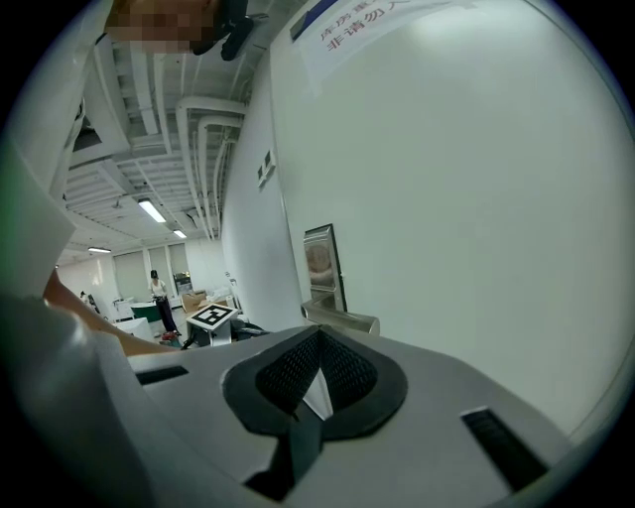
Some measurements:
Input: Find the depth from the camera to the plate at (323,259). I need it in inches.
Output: About 9.6 inches.
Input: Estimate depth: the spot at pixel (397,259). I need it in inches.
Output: Around 6.5 inches.
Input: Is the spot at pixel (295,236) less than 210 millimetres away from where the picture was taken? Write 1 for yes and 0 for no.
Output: 0
